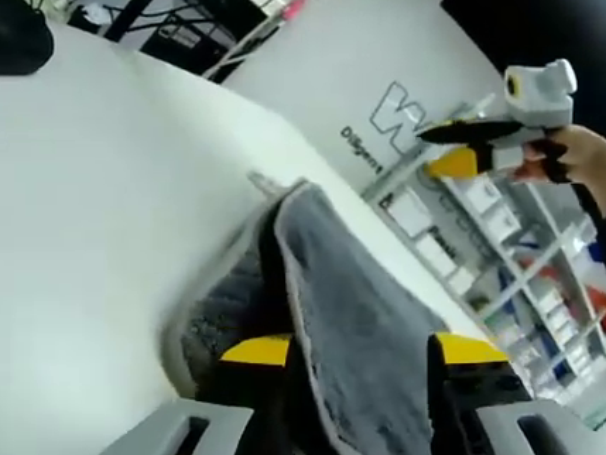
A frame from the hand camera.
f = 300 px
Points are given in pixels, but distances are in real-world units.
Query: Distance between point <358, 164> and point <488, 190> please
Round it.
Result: about 121 cm
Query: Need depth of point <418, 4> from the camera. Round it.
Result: about 213 cm
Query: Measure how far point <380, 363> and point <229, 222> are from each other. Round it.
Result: about 15 cm
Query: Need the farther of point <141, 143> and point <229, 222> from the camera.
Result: point <229, 222>
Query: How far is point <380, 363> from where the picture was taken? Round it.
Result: about 20 cm
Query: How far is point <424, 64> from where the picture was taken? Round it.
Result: about 235 cm
